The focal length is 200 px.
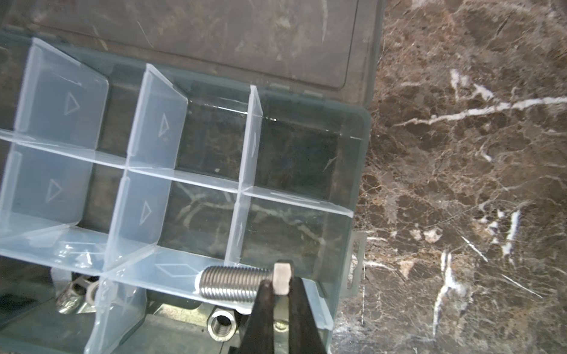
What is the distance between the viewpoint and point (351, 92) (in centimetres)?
18.5

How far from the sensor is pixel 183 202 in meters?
0.18

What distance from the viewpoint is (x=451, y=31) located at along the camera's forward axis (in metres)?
0.19

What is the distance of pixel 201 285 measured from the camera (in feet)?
0.35

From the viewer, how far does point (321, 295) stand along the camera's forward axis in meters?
0.15

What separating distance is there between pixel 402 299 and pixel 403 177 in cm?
10.2

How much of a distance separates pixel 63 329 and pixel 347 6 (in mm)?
340

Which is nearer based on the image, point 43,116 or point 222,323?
point 43,116

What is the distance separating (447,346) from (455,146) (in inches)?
6.58

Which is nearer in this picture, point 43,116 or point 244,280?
point 244,280

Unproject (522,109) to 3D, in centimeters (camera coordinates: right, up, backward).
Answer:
(21.8, 5.8, -18.6)

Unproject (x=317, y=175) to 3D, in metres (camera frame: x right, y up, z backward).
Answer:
(0.030, 0.002, -0.183)

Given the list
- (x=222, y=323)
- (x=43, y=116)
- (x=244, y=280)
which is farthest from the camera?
(x=222, y=323)

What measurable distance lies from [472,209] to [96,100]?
0.34 metres

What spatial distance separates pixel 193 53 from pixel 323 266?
210 millimetres

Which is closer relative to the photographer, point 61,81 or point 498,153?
point 61,81

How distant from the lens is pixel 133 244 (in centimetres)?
14.7

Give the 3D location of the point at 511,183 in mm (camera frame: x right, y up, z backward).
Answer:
(206, -5, -185)

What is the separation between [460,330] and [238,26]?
0.33 meters

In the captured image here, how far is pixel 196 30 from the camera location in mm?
186

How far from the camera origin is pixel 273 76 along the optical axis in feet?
0.61

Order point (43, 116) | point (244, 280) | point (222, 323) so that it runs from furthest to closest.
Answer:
point (222, 323) → point (43, 116) → point (244, 280)

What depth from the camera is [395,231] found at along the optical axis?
0.18 metres
